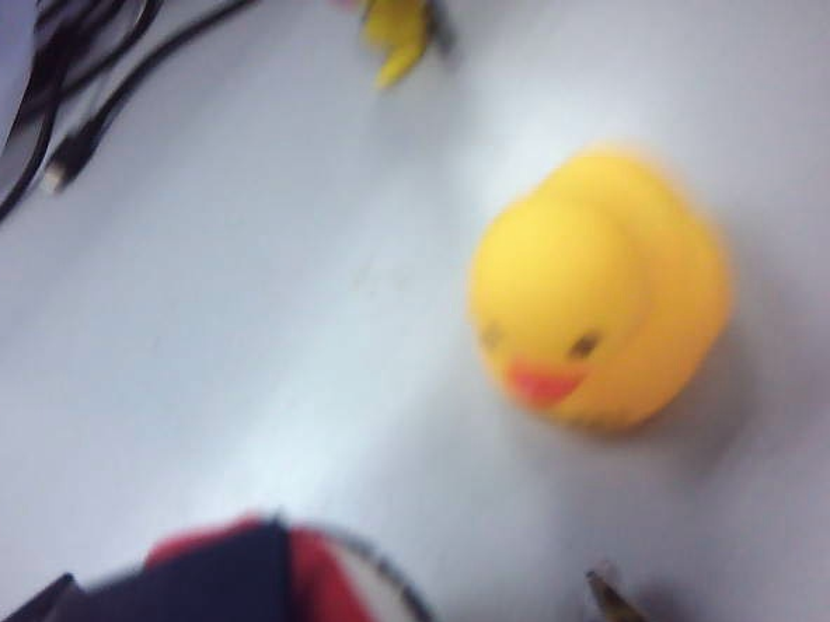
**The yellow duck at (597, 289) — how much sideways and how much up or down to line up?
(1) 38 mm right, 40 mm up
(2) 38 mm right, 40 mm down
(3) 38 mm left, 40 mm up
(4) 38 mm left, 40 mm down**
(1)

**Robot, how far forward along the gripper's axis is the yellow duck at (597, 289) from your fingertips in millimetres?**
20 mm

